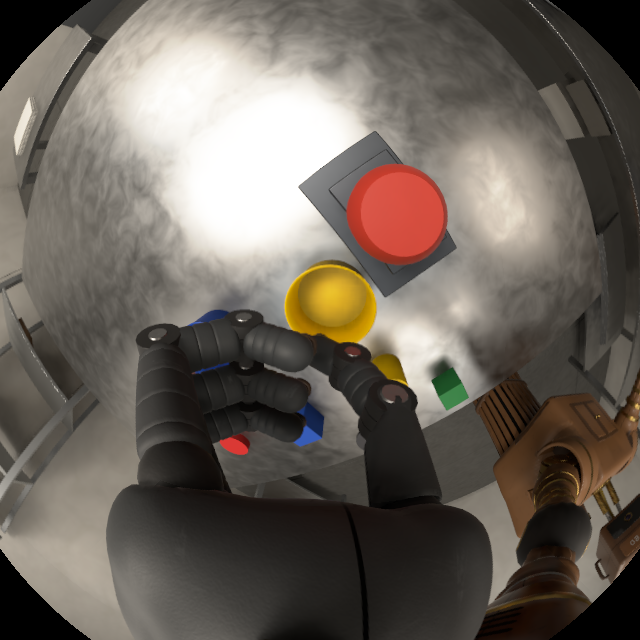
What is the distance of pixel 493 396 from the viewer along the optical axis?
739mm

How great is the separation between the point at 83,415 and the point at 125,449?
1.736ft

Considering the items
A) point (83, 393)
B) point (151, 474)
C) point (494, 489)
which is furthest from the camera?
point (494, 489)

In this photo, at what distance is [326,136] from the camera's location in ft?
0.845

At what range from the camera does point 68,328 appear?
47.2 cm

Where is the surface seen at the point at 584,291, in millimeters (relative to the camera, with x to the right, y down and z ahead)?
(599, -65, 290)

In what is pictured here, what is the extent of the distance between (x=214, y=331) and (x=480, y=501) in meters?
4.025

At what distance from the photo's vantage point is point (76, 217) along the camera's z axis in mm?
316

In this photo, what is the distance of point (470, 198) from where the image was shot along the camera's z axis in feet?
0.888

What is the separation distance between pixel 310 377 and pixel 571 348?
239.9cm

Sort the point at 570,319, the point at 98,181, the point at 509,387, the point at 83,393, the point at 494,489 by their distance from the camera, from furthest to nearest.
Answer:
the point at 494,489 > the point at 83,393 > the point at 509,387 > the point at 570,319 > the point at 98,181

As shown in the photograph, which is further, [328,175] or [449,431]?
[449,431]

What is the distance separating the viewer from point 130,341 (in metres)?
0.447

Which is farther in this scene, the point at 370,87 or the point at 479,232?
the point at 479,232

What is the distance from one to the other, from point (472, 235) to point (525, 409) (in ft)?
2.532

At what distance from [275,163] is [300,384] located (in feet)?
1.026

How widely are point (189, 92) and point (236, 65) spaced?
9.1cm

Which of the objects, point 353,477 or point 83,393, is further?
point 353,477

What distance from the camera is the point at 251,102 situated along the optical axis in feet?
0.772

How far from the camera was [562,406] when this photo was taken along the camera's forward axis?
378 mm

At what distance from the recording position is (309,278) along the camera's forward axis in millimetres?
347

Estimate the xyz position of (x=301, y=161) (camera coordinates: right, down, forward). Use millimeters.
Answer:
(-26, -219, 277)

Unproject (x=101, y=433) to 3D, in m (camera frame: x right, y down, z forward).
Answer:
(-2.032, 1.056, 1.349)
